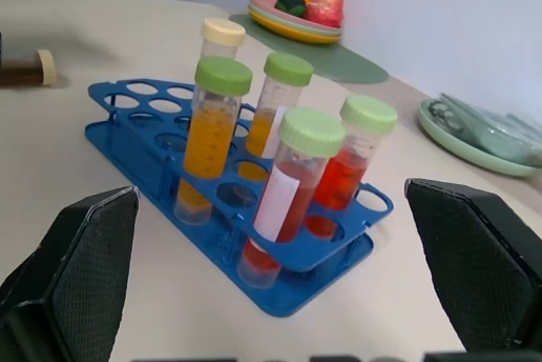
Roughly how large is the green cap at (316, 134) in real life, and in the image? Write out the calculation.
True span ~ 3.1 cm
Edge pixels: (283, 121), (340, 144)
Apparent span = sqrt((340 - 283)**2 + (144 - 121)**2) = 61 px
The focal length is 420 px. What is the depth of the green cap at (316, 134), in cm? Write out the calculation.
Depth = focal length * true span / apparent span = 420 * 3.1 / 61 = 21.3 cm
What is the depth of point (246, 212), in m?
0.264
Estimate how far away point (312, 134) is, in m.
0.208
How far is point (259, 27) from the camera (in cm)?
81.8
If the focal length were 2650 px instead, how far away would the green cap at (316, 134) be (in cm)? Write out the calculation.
Depth = focal length * true span / apparent span = 2650 * 3.1 / 61 = 134.7 cm
